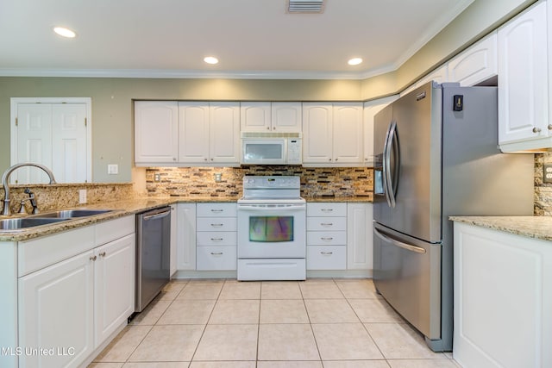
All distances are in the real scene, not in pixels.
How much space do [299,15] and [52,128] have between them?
3101 millimetres

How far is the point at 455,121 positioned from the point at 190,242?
267cm

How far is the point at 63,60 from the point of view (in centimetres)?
270

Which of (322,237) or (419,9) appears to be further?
(322,237)

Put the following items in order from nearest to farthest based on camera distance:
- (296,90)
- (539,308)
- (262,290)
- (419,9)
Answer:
(539,308) → (419,9) → (262,290) → (296,90)

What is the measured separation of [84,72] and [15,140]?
1138 millimetres

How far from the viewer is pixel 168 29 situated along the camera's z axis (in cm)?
213

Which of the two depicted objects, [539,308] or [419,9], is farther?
[419,9]

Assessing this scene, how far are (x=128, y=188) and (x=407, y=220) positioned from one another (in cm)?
293

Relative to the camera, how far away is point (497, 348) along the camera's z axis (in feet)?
4.17

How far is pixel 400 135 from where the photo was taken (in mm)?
1904

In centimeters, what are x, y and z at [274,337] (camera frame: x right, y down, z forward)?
(-1, 110, 177)

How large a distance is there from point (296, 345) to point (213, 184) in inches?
88.5

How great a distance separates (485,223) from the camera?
4.36 ft

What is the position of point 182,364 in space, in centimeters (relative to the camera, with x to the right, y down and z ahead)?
(-57, 110, 151)

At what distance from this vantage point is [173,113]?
3064mm

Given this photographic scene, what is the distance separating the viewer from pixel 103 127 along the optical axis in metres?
2.99

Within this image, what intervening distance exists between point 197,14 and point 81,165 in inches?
90.5

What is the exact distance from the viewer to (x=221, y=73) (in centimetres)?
299

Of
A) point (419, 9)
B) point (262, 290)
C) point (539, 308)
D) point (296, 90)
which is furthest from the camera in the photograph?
point (296, 90)

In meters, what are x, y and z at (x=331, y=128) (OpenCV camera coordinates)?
(0.70, -0.69, 3.10)

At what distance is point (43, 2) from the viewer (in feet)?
5.92
